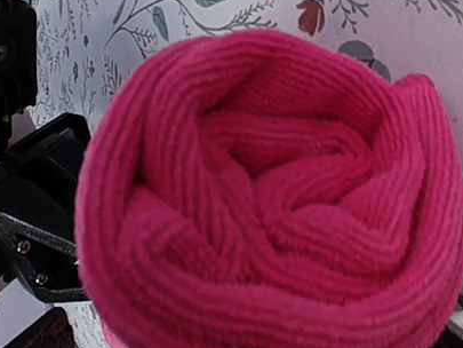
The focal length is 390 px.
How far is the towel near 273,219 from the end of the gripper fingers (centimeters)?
I estimate 5.3 cm.
